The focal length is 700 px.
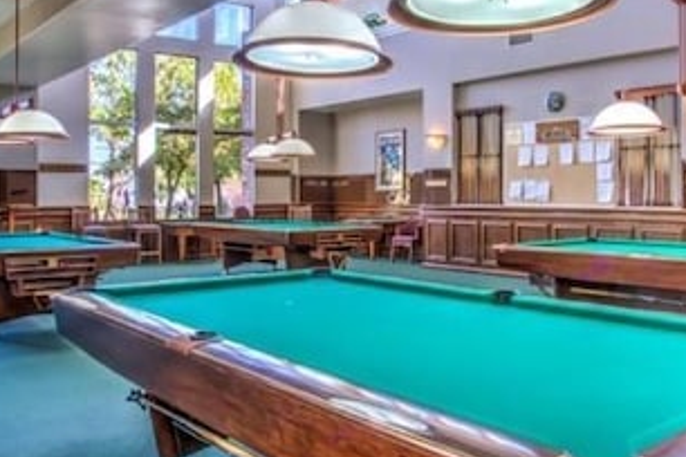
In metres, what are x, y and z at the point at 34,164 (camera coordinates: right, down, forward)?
(-4.36, -0.92, 10.15)

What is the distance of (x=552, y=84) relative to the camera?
921 centimetres

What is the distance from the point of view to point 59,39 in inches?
281

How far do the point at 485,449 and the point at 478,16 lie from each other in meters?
1.69

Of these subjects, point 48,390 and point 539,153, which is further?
point 539,153

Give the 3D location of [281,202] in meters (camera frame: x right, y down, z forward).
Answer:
(-1.12, -0.50, 13.10)

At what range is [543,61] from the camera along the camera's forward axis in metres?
8.87

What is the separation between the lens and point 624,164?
28.0ft

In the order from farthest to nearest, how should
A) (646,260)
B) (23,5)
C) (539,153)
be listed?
(539,153)
(23,5)
(646,260)

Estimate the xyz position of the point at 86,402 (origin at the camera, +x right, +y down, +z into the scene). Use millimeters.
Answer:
(-1406, 951, 3985)

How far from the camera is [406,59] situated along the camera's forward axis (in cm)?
1085

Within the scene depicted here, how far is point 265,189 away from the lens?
1294 centimetres

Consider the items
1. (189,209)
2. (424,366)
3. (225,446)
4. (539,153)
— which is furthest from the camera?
(189,209)

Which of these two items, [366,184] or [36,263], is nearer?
[36,263]

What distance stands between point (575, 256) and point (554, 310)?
230cm

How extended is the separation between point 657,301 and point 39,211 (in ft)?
28.7

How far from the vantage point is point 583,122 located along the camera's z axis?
8.85m

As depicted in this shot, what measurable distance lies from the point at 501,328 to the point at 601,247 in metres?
3.19

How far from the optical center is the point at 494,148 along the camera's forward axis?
10086 mm

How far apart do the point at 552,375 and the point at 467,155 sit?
8.99m

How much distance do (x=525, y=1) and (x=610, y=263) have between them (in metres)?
2.53

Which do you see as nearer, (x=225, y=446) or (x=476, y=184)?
(x=225, y=446)

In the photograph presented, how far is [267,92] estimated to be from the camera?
12865mm
